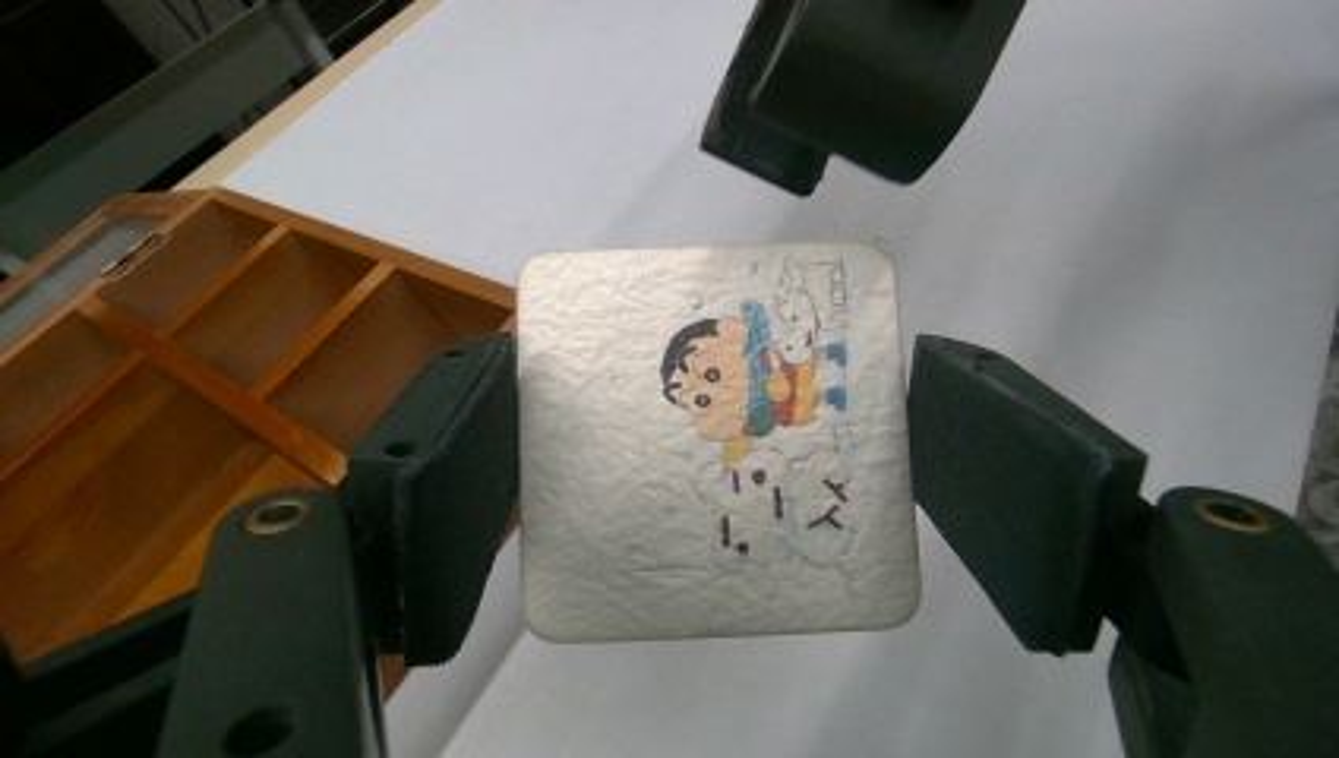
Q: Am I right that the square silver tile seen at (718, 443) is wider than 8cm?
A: nope
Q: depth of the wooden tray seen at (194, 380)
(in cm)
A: 20.4cm
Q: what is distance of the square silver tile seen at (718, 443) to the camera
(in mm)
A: 92mm
